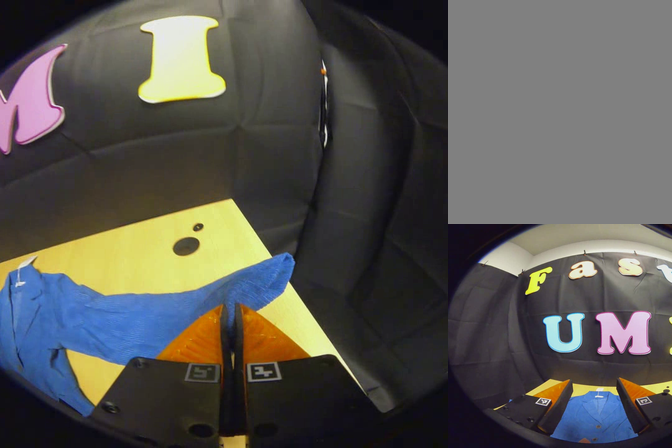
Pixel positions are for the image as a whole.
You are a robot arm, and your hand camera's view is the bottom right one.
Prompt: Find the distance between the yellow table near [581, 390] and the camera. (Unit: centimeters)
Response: Approximately 66.2 cm.

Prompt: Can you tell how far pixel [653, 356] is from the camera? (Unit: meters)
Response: Approximately 0.414 m.

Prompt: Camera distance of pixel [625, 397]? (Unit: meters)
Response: Approximately 0.069 m.

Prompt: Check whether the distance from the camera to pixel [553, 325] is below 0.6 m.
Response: Nope.

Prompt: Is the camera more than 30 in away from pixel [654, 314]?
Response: Nope.

